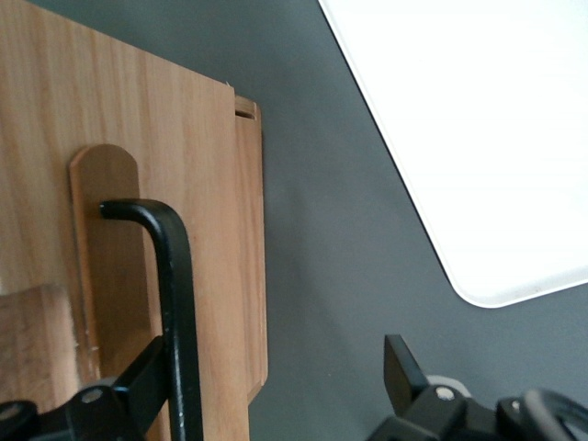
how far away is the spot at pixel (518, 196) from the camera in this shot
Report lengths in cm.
around 32.9 cm
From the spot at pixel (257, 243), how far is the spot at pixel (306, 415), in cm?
around 23.6 cm
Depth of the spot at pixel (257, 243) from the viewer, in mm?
around 410 mm
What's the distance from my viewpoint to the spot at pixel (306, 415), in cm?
around 45.3 cm
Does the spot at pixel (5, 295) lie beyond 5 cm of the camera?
yes
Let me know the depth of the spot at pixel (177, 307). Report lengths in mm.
around 127 mm
